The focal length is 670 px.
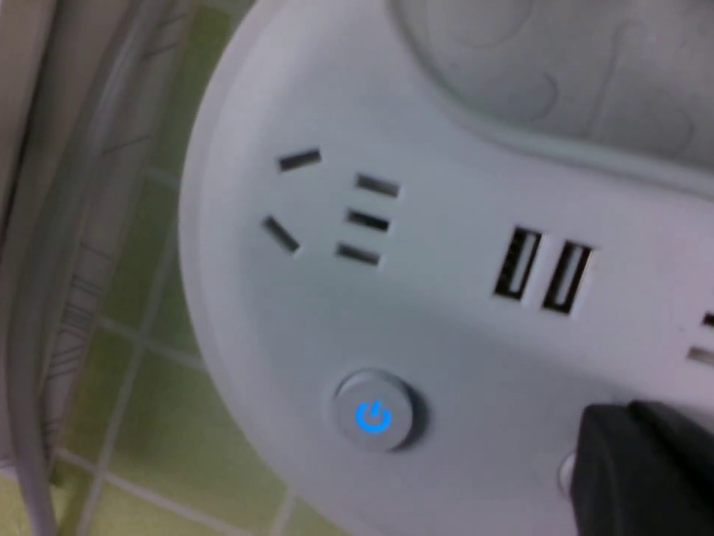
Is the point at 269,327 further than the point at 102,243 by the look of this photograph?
No

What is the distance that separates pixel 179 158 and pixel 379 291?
0.061 metres

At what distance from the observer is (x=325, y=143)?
0.115m

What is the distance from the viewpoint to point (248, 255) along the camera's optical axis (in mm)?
122

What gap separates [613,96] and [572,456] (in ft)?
0.207

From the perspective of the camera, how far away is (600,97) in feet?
0.358

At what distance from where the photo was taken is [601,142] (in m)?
0.110

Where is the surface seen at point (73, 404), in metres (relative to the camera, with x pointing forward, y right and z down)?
(0.170, -0.070, 0.034)

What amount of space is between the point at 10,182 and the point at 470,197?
3.63 inches

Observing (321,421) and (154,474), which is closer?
(321,421)

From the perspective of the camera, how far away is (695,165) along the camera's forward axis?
10.8 cm

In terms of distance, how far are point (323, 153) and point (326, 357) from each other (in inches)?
1.46

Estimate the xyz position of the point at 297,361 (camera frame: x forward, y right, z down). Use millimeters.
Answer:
(126, -11, 17)

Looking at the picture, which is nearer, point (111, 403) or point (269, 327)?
point (269, 327)

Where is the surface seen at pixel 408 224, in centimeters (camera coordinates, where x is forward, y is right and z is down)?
(11.6, 0.9, -0.8)

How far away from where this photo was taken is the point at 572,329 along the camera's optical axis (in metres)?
0.116

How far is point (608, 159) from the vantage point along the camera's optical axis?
4.25 inches

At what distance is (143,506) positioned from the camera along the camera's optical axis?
0.175 m

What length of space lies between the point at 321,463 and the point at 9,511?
0.104 m

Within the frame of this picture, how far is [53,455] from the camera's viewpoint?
17.4 centimetres
